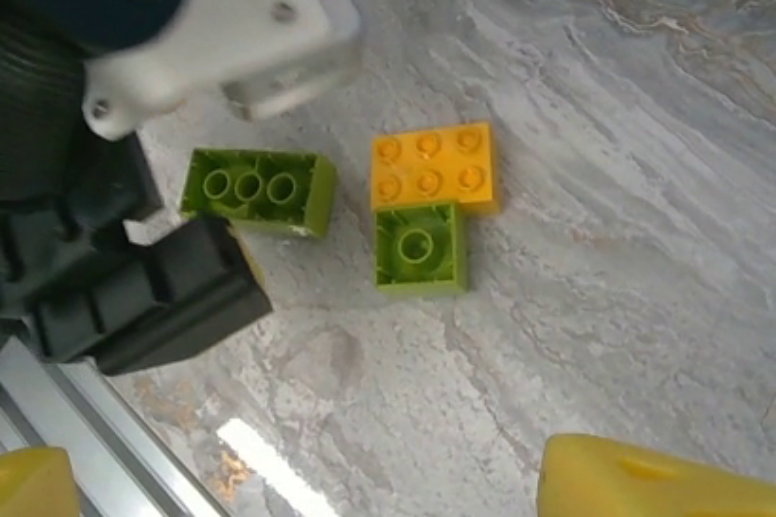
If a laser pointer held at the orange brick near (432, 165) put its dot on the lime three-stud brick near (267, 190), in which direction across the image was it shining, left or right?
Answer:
left
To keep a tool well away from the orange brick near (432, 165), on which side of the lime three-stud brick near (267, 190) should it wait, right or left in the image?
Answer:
left
